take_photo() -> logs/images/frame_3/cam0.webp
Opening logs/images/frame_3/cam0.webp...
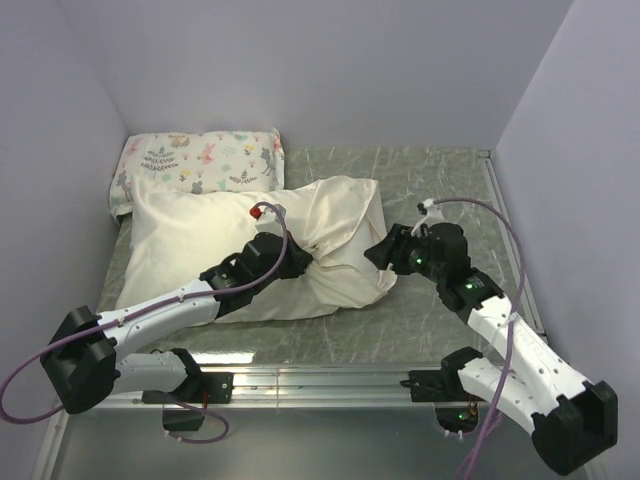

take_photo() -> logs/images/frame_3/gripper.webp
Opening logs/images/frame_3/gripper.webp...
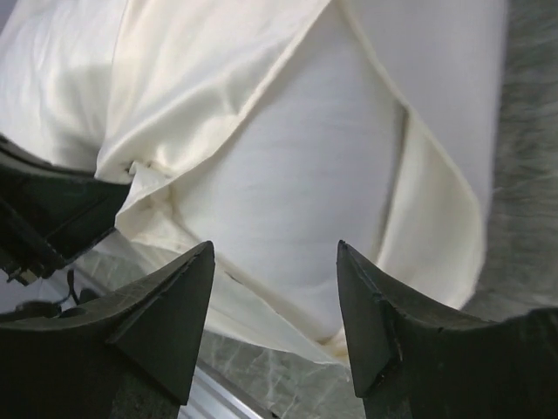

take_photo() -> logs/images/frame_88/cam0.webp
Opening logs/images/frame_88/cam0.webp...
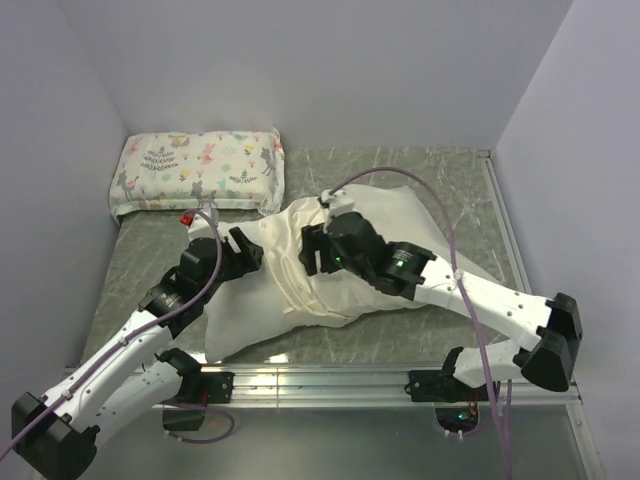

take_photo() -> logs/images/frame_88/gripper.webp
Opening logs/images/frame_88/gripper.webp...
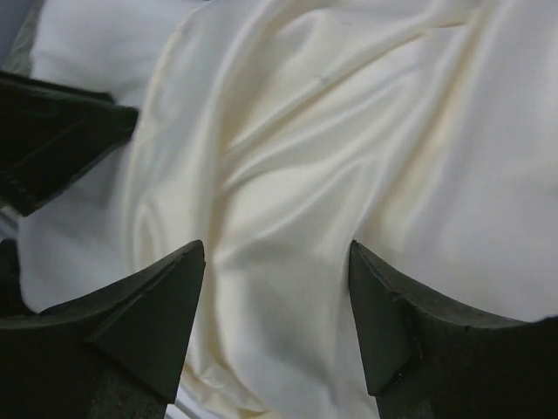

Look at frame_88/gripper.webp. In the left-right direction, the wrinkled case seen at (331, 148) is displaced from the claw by 2.7 centimeters to the right.
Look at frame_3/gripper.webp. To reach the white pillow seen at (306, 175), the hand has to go right.
